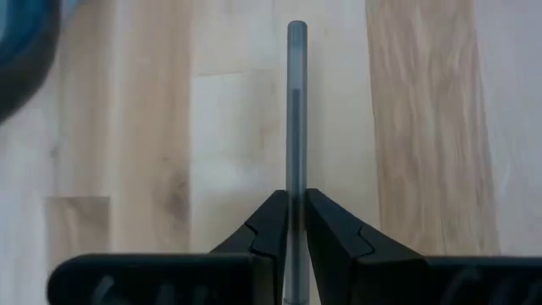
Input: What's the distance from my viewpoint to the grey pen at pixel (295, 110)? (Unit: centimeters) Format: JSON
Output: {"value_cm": 10.6}
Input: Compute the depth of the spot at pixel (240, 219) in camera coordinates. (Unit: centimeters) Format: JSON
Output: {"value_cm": 12.9}
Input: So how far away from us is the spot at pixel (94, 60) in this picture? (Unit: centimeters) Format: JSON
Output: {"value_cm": 14.8}
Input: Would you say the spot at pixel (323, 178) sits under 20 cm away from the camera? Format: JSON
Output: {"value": true}
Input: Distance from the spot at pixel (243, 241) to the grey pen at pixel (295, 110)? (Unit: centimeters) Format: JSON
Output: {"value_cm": 5.8}
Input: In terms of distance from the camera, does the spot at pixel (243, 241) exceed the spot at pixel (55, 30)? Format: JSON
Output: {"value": false}
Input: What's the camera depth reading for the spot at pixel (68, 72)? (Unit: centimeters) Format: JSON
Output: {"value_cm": 14.9}
